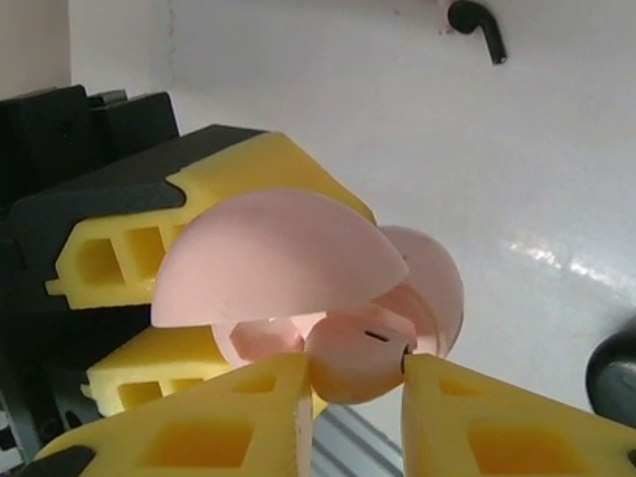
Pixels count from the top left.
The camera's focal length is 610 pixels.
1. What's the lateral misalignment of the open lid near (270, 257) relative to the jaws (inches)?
left: 0.5 in
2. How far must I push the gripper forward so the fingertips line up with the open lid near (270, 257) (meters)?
approximately 0.006 m
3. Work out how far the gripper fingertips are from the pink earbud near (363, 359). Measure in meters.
approximately 0.006 m
